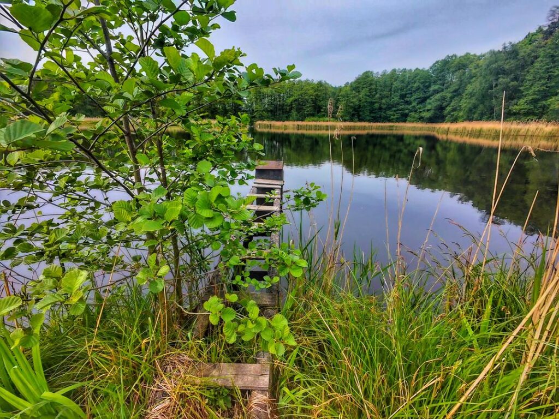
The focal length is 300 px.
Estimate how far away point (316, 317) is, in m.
2.780
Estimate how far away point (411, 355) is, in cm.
210.4
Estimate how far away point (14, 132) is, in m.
0.971
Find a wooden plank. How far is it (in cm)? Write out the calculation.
Pixel: (236, 375)
Edge pixels: (194, 371), (269, 378)
Apparent span = √((269 - 194)² + (378 - 371)²) = 75 px
Physical span ≈ 50.0 cm
Depth = focal length × physical span / apparent span = 300 × 50.0 / 75 = 200.0 cm
